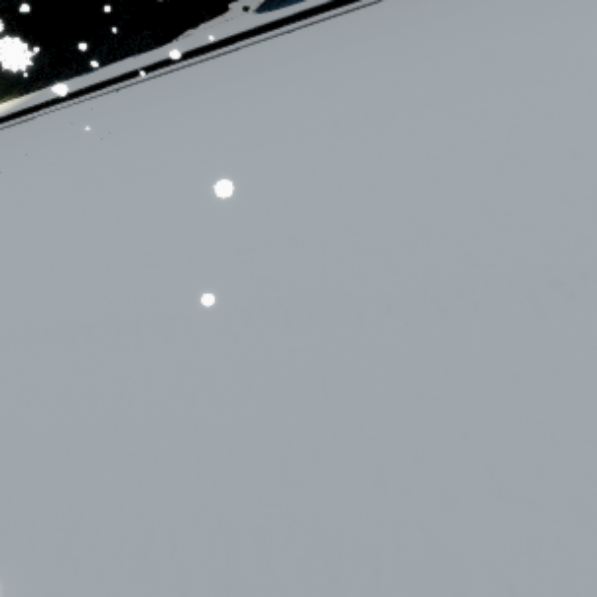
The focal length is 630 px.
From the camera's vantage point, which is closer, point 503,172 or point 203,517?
point 203,517

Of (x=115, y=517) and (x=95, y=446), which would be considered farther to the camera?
(x=95, y=446)

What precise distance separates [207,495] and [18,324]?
4.43 metres

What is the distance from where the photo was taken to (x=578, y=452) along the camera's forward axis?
2776 mm

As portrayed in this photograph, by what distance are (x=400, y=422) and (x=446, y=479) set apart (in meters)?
0.54

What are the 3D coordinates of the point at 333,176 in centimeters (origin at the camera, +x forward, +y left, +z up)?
(687, -43, 129)

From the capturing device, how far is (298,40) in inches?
538

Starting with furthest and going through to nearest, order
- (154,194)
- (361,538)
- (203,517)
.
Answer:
(154,194)
(203,517)
(361,538)

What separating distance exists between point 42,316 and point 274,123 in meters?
4.23

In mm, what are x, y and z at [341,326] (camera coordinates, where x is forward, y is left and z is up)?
(4543, -338, -205)

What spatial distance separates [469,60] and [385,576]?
7.04m

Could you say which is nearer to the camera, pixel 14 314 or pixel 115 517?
pixel 115 517

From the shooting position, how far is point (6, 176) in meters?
14.7

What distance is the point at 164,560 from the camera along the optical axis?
3.52m

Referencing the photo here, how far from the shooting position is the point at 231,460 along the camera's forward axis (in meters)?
3.91

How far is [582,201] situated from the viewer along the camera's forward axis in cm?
437

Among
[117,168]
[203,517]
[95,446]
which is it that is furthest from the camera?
[117,168]

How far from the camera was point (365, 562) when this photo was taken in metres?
2.88

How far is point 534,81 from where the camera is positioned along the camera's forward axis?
6.53m

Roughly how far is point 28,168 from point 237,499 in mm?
12540

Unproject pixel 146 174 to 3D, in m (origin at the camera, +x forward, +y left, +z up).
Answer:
(10.16, 2.17, 1.83)

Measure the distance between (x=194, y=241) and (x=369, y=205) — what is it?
215cm

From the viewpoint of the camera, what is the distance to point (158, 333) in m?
5.72
